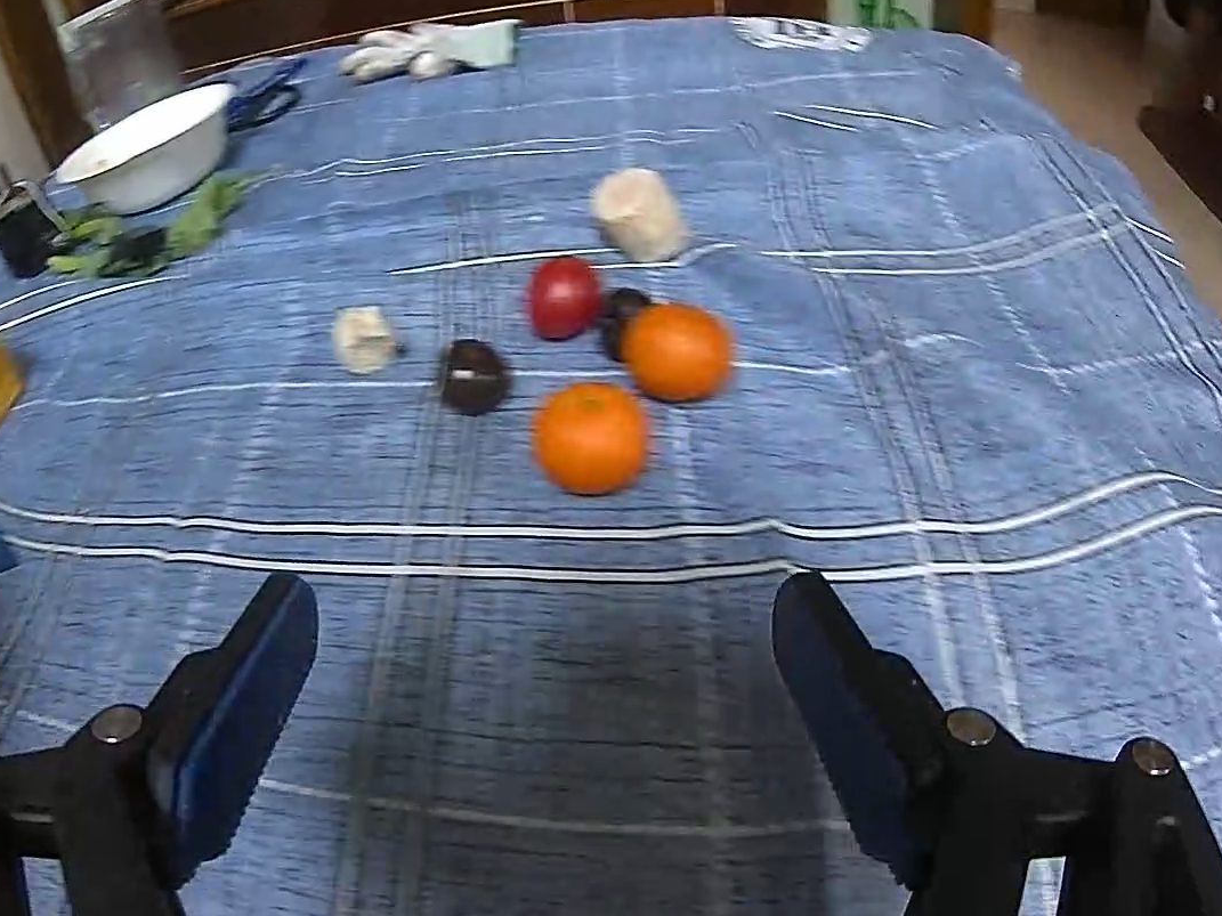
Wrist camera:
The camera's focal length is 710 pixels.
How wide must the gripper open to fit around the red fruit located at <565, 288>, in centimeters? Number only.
2.8
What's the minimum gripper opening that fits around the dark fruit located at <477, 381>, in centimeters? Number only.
2.5
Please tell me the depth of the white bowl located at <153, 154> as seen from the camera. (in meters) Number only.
0.399
